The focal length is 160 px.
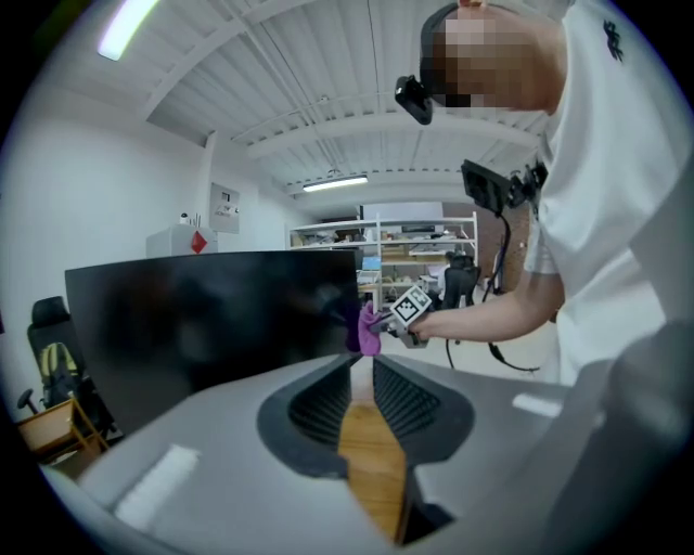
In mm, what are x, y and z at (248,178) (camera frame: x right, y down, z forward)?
(-1449, -1388, 1872)

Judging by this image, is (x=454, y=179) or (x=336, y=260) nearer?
(x=336, y=260)

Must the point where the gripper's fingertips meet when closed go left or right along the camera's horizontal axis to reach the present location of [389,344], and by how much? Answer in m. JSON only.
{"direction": "right", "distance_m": 0.439}

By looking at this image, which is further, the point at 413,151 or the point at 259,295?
the point at 413,151

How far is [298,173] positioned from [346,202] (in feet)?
3.66

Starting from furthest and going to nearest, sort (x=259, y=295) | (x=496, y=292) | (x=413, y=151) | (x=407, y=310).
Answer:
(x=496, y=292), (x=413, y=151), (x=407, y=310), (x=259, y=295)

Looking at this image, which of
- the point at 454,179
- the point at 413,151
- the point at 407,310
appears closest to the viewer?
the point at 407,310

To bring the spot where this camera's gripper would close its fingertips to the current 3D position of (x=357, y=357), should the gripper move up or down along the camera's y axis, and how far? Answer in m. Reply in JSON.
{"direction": "down", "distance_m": 0.193}

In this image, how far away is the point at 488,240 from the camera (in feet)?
12.45

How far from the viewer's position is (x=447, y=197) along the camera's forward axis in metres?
2.93

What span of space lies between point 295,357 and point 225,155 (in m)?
2.44

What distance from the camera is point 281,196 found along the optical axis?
295.1cm

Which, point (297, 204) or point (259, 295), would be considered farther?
point (297, 204)

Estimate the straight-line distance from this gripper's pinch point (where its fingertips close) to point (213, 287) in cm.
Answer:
23.5

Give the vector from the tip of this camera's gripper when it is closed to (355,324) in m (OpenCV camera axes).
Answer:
(0.000, 0.085, 0.356)

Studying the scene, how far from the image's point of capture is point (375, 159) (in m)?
2.41

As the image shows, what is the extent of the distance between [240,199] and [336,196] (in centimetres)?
199.6

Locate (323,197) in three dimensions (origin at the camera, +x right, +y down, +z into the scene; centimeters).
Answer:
(-62.5, -172.6, 332.7)

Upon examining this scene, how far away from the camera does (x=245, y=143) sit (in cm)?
163.0

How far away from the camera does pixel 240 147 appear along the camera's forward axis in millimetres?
1602

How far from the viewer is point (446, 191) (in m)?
2.86

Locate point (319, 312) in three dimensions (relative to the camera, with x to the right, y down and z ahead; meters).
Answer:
(-0.075, 0.081, 0.364)

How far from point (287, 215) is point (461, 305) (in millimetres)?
3454

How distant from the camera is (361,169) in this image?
2.75 metres

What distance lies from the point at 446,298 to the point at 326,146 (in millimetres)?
2604

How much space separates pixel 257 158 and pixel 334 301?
2.80 metres

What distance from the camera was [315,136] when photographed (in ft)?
5.10
